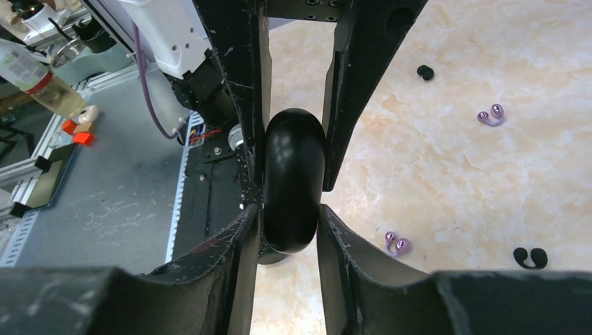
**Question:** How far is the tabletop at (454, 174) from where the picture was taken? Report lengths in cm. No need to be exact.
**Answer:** 38 cm.

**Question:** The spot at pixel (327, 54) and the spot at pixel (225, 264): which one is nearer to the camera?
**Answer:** The spot at pixel (225, 264).

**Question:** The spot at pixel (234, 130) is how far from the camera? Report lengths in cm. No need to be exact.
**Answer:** 48 cm.

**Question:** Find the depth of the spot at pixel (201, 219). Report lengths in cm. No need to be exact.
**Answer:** 46 cm.

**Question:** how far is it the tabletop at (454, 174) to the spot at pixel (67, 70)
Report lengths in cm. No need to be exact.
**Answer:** 105 cm.

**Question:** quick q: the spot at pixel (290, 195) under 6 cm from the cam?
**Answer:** No.

